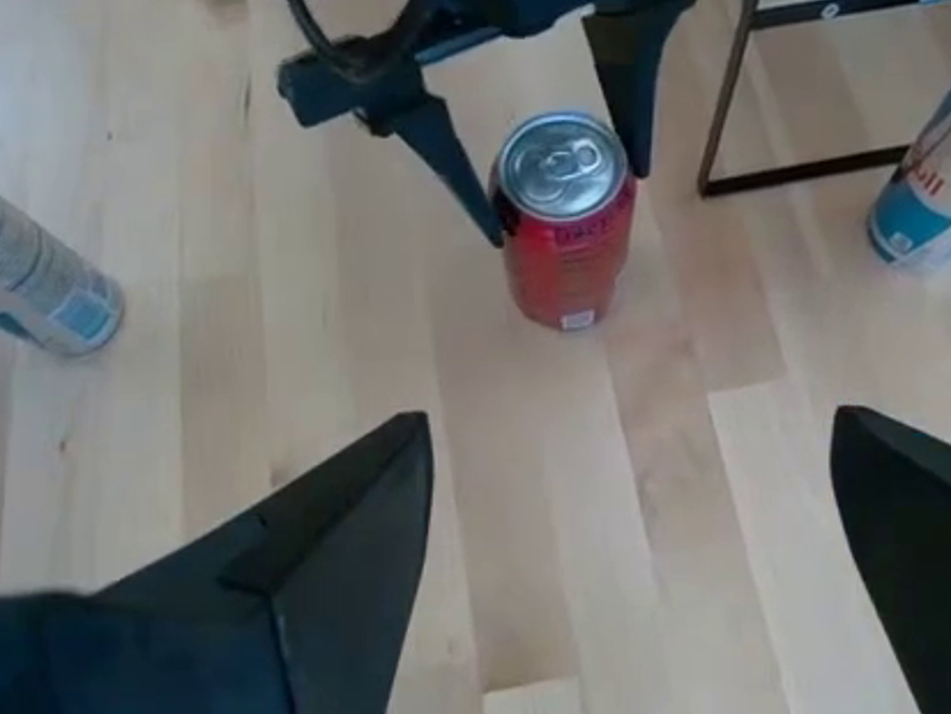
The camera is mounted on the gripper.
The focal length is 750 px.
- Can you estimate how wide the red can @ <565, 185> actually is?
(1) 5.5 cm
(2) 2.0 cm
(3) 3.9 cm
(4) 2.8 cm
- (1)
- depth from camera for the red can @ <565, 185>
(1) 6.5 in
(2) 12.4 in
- (2)
